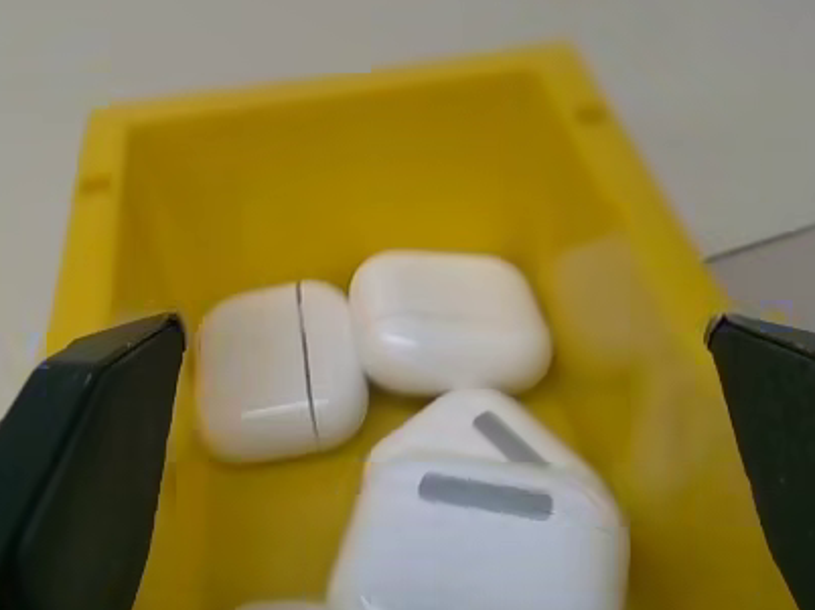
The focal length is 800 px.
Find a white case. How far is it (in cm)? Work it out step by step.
Position in the image: (481, 572)
Edges: (341, 551), (623, 607)
Span in pixels = sqrt((623 - 341)^2 + (607 - 551)^2) = 288 px
Physical span ≈ 4.9 cm
Depth = focal length * physical span / span in pixels = 800 * 4.9 / 288 = 13.6 cm
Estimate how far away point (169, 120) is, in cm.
17.9
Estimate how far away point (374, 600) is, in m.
0.134
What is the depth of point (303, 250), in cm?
21.0
